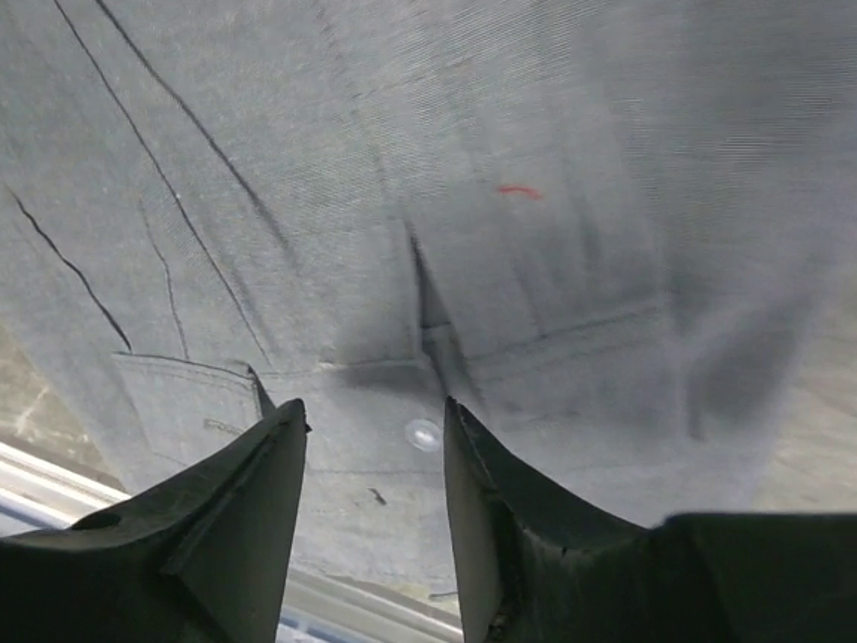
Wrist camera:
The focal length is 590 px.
**Question:** How far in front of the tool tip does the small pale button @ (421,432) sit along the tool axis, ignoring sideways offset (millimeters)?
**Answer:** 20

**Question:** how much left or right till im lined up with the small pale button @ (421,432)
Answer in millimeters.
**Answer:** 15 to the right

